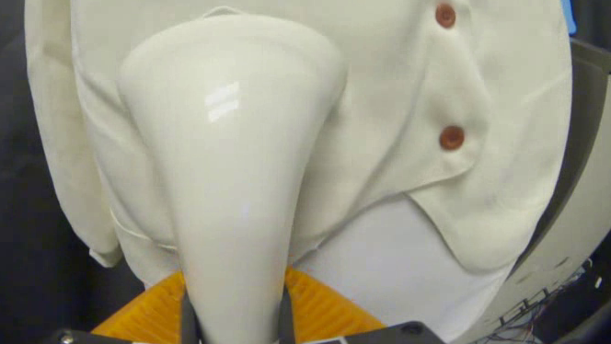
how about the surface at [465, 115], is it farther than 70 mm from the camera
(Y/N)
Y

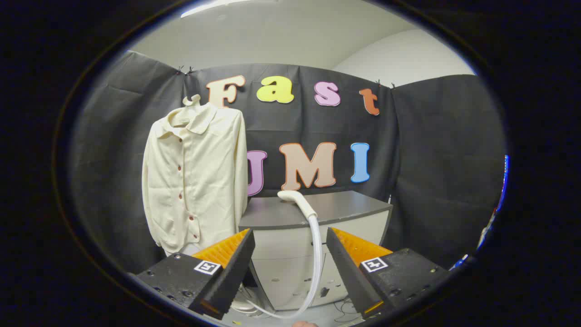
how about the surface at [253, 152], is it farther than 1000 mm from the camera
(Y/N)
N

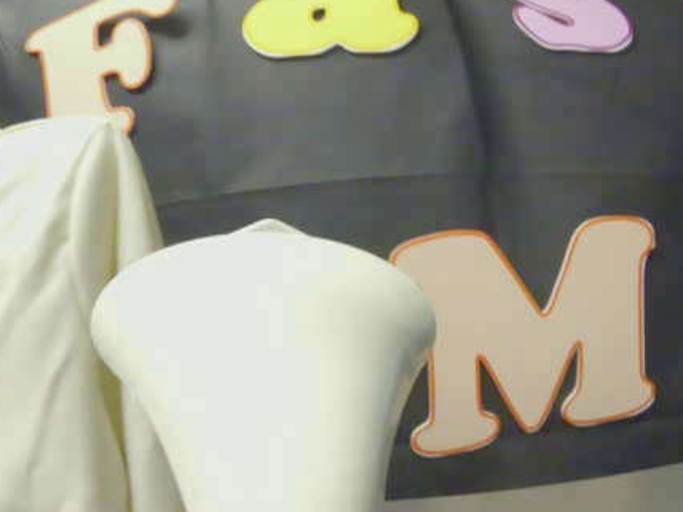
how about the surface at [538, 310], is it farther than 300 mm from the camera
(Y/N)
Y

